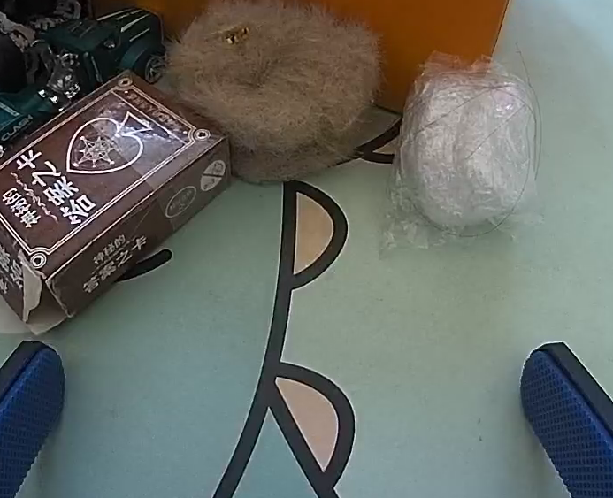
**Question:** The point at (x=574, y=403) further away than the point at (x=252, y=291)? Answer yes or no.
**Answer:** no

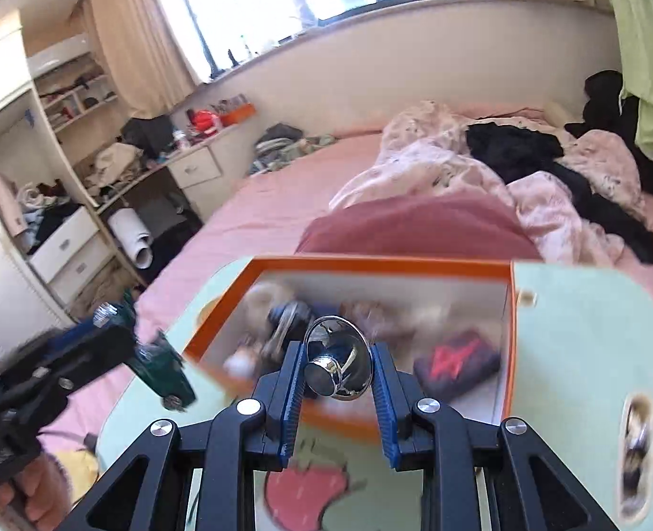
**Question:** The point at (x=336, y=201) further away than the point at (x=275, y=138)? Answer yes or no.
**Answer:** no

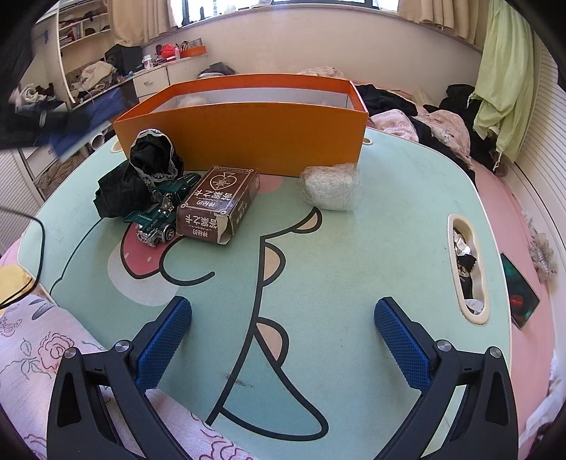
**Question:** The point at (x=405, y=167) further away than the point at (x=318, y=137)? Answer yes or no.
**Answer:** yes

